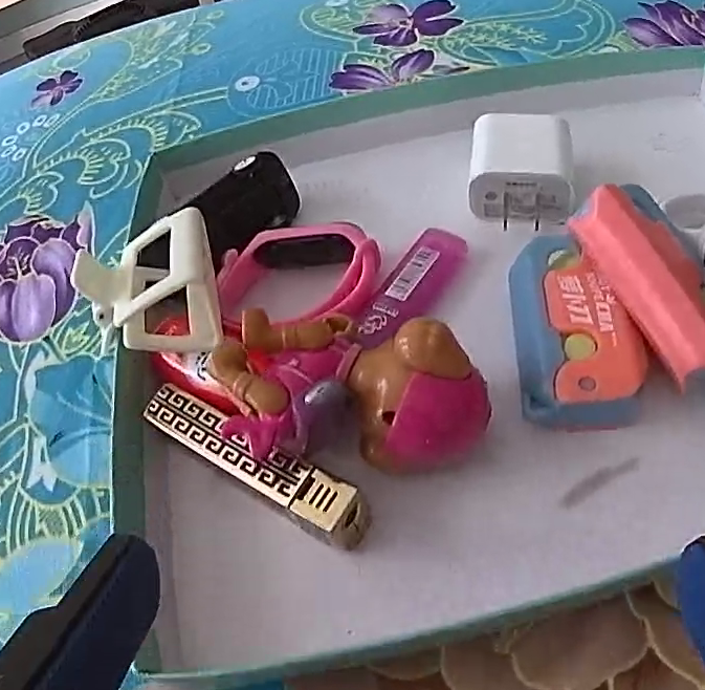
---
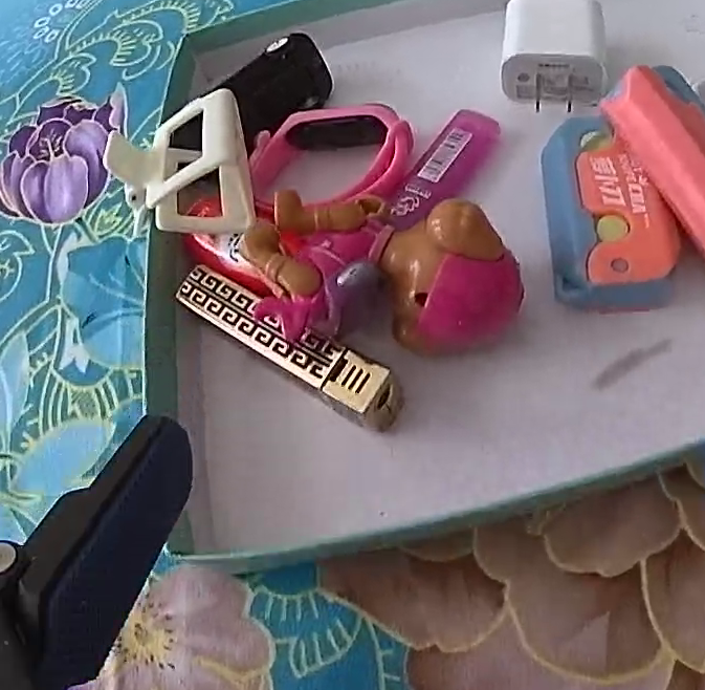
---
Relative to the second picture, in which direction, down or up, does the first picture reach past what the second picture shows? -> up
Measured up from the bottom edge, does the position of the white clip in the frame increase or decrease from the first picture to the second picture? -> increase
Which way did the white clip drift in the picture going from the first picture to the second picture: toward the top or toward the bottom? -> toward the top
